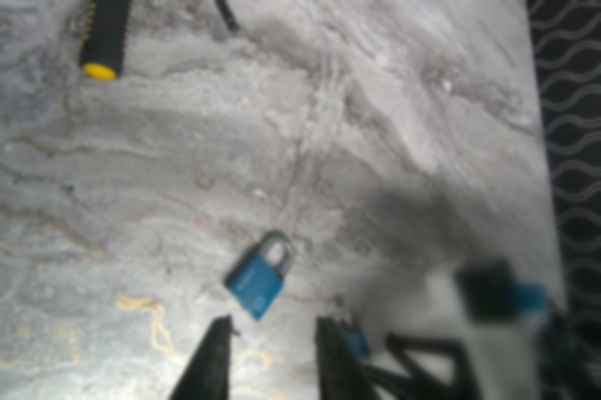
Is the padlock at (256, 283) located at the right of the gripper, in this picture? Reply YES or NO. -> NO
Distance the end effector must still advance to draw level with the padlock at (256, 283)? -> about 12 cm
